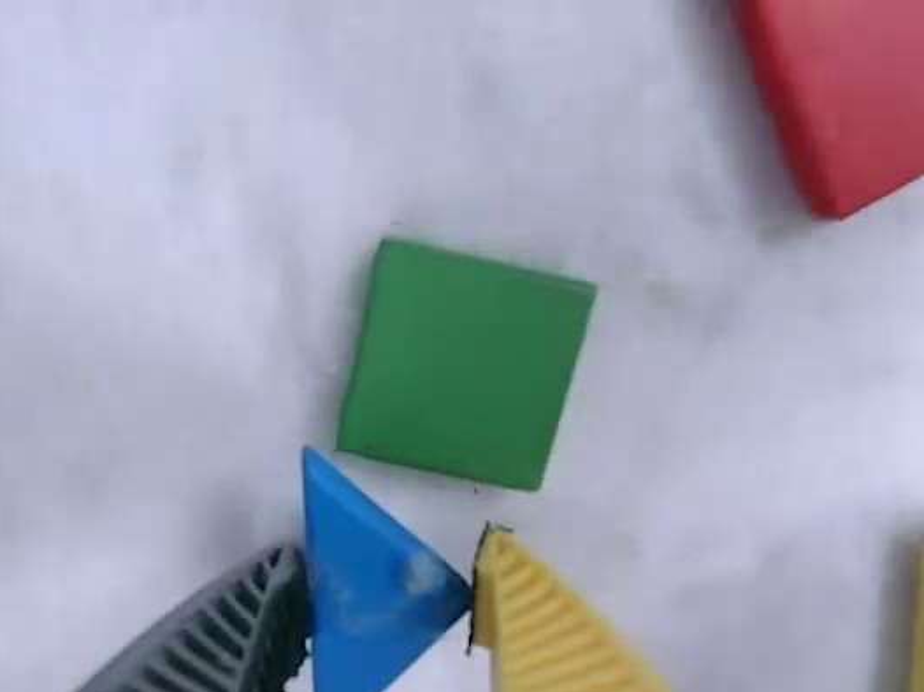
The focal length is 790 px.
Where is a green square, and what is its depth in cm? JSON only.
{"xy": [469, 346], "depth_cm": 12.9}
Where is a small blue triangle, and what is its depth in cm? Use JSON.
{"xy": [387, 596], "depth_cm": 12.1}
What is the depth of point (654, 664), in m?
0.154
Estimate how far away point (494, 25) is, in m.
0.126
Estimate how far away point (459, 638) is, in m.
0.152
